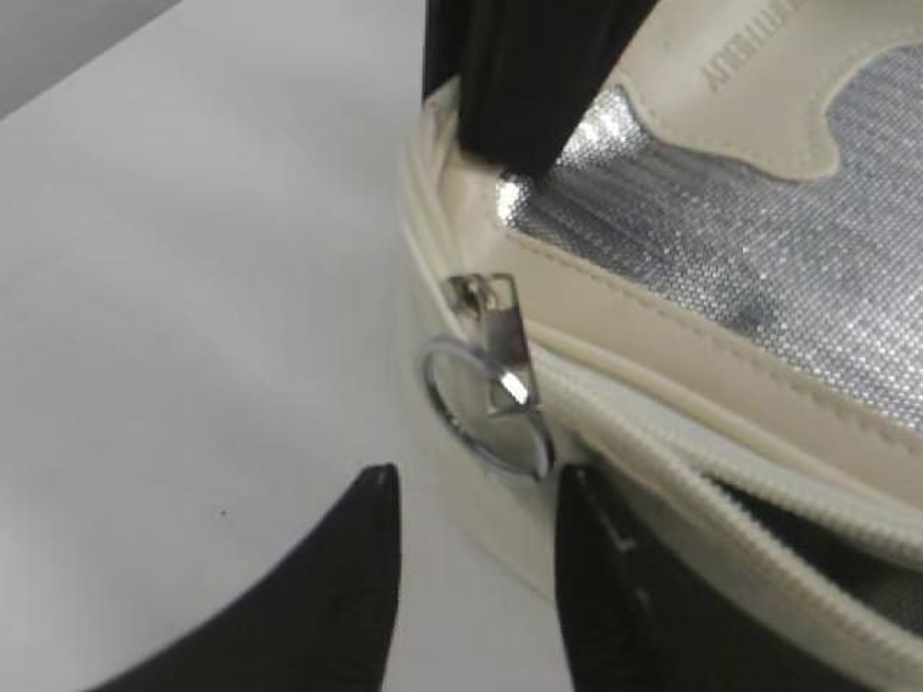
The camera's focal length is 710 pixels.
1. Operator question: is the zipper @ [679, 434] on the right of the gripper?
Yes
